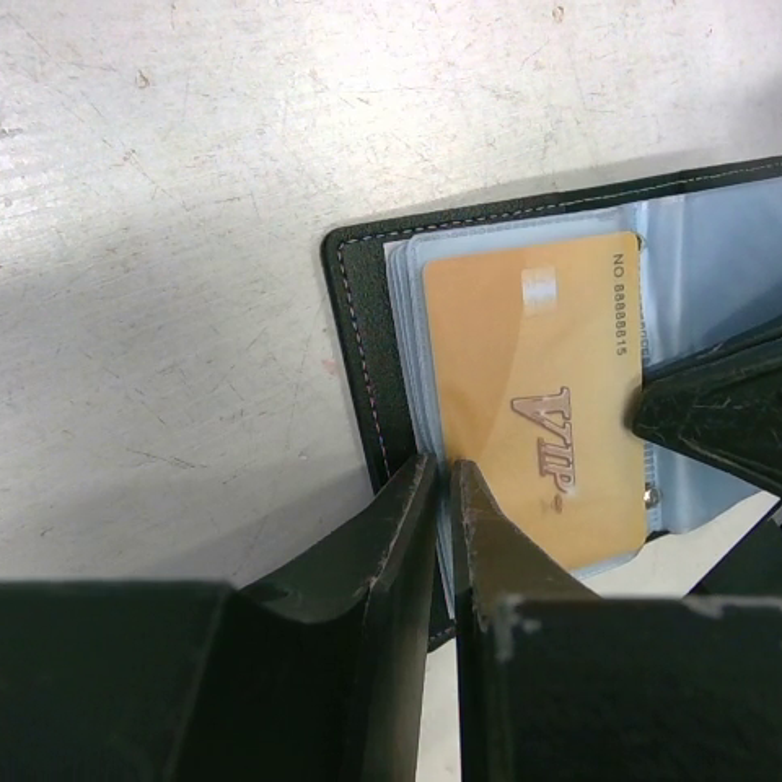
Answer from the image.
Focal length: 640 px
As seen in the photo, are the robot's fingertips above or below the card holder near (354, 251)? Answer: below
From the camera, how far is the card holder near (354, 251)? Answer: about 135 mm
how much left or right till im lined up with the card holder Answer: left by 19 mm
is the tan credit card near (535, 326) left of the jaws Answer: nope
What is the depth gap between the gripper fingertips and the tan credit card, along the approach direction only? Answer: about 30 mm
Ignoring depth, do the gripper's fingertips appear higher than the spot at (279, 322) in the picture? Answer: nope
